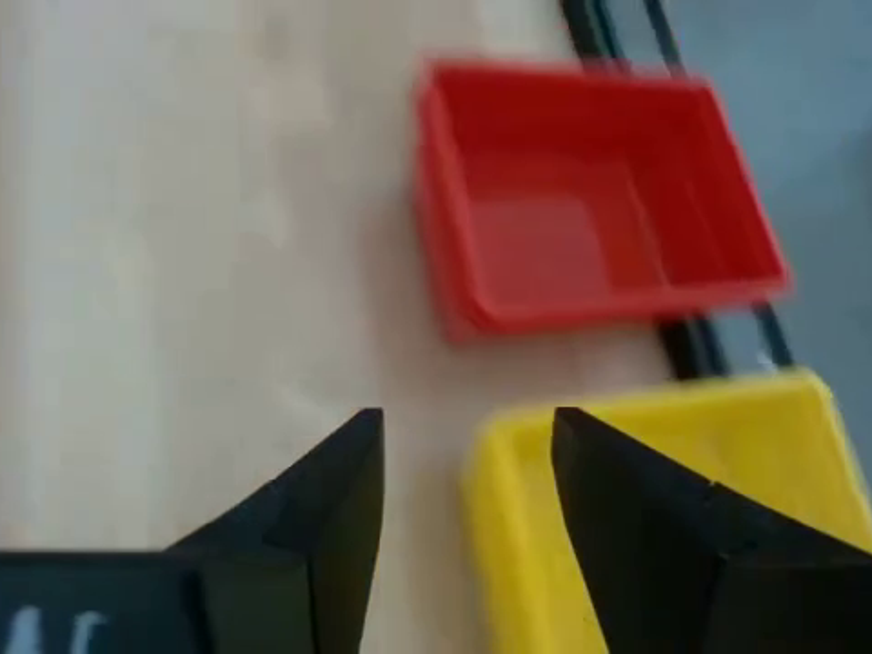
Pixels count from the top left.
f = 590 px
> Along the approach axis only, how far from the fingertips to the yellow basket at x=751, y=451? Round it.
Around 0.13 m forward.
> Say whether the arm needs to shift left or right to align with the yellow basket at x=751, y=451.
Right, that's it.
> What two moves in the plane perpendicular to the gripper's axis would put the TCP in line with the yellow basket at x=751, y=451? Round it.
Move 0.14 m right and 0.09 m down.
